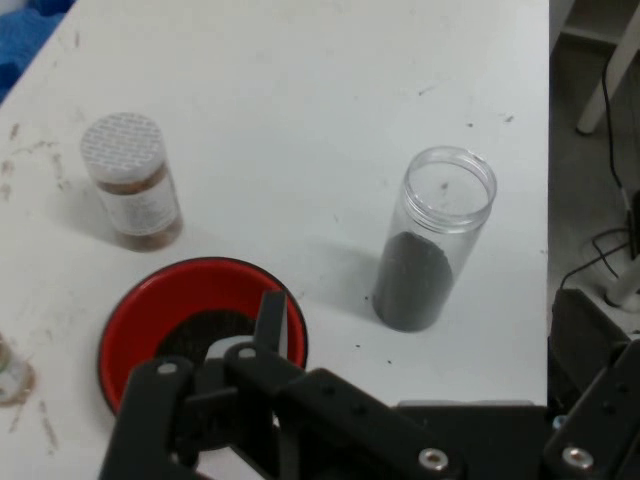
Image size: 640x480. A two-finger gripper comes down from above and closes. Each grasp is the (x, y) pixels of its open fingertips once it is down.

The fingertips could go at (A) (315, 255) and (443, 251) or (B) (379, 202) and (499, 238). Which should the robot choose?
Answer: B

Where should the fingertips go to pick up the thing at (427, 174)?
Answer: [[386, 188], [499, 226]]

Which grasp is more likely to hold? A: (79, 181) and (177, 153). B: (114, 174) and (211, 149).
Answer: A

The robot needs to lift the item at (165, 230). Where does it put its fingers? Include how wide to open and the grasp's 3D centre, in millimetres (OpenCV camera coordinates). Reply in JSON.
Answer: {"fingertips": [[77, 179], [179, 153]], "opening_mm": 86, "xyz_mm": [-162, -62, 514]}

